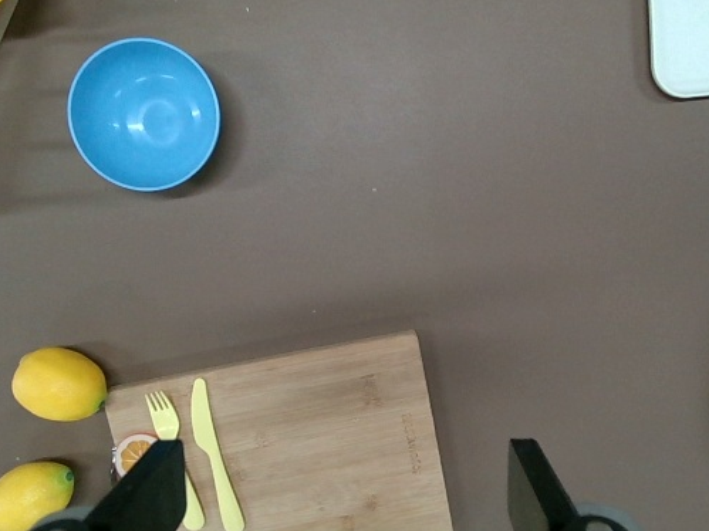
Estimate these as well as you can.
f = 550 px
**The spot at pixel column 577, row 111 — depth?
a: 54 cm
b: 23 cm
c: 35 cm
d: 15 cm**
a

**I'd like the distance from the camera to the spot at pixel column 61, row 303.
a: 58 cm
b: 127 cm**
a

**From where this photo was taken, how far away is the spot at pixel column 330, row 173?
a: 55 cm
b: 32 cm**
a

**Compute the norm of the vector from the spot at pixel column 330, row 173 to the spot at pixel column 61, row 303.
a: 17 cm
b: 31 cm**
b

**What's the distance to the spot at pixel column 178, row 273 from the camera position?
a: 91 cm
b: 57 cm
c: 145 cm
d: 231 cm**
b

